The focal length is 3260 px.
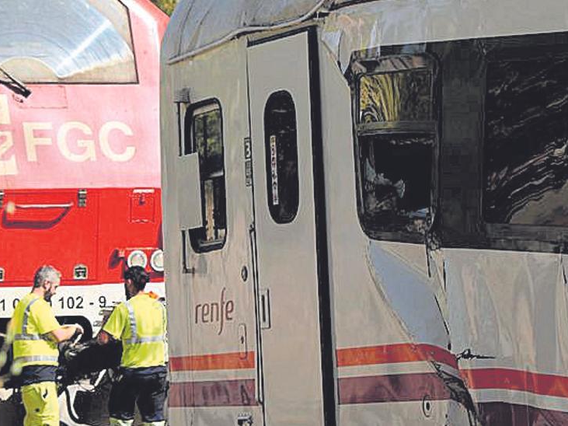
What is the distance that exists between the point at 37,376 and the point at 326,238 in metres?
8.64

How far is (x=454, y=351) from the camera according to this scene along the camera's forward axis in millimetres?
9844

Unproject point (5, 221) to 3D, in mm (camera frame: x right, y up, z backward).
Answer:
(-1696, -50, -19869)

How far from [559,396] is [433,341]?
118 cm

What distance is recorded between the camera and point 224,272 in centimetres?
1394

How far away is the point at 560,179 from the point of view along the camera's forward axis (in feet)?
29.8

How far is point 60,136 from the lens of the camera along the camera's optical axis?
20.3 metres

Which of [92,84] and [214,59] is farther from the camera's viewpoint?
[92,84]

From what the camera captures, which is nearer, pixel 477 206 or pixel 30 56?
pixel 477 206

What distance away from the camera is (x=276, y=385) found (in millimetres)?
12641

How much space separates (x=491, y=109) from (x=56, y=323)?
1054 centimetres

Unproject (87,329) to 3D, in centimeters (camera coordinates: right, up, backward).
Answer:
(-124, -74, -2058)

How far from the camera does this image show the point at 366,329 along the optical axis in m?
11.1

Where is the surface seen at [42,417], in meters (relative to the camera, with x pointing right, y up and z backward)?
(-1.48, -1.25, -20.01)

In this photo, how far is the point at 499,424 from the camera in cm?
949

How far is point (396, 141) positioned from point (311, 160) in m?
1.24

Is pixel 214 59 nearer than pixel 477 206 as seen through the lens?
No

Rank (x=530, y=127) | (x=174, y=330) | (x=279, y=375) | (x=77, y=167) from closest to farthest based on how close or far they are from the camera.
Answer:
1. (x=530, y=127)
2. (x=279, y=375)
3. (x=174, y=330)
4. (x=77, y=167)

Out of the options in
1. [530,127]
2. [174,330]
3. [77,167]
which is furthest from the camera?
[77,167]

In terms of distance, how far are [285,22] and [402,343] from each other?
6.34 feet

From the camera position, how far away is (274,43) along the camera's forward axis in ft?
41.0

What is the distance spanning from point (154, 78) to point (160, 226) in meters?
1.06

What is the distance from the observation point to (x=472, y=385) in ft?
31.8
